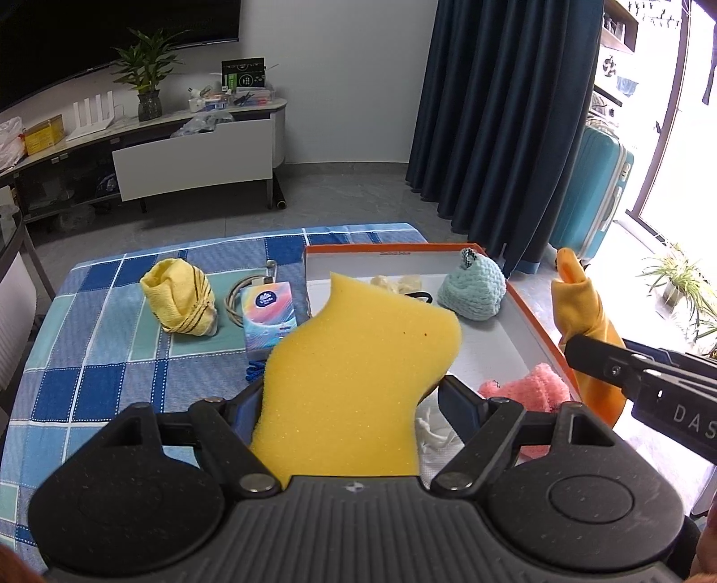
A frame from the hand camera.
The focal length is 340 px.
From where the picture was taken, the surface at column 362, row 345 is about 5 inches away.
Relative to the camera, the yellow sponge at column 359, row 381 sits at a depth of 5 inches.
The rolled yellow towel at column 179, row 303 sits 12 inches from the camera.
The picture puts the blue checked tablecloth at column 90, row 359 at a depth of 11 inches.
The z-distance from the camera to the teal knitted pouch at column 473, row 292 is 14 inches.
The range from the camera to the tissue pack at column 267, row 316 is 12 inches.
